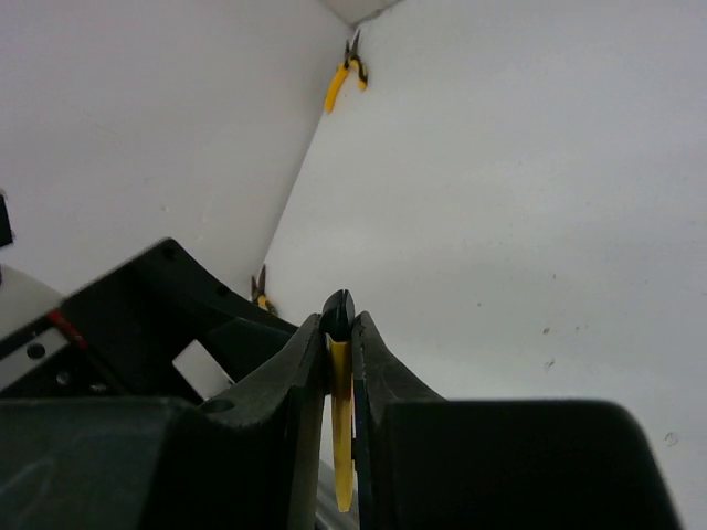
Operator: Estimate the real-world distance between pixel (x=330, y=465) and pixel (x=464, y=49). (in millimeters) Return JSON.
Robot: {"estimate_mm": 528}
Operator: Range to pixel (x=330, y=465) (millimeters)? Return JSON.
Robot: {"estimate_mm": 477}
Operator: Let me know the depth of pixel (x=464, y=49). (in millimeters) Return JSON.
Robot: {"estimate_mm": 552}
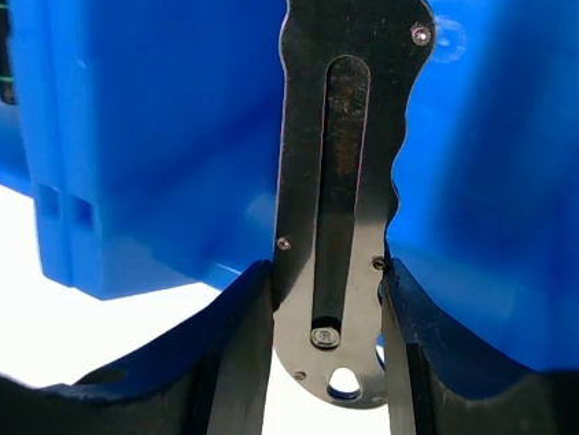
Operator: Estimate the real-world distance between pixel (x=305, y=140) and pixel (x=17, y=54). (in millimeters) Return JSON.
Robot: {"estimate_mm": 76}
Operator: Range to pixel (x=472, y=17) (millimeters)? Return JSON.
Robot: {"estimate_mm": 187}
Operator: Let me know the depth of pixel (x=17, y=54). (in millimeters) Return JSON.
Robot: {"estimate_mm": 138}
